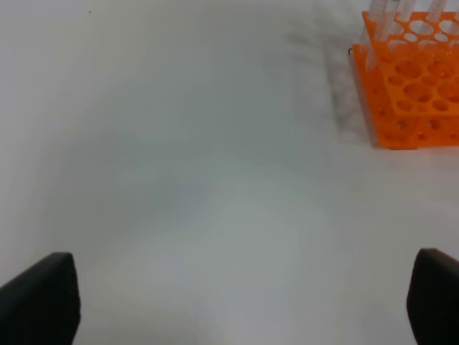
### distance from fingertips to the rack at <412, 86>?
Around 34 centimeters

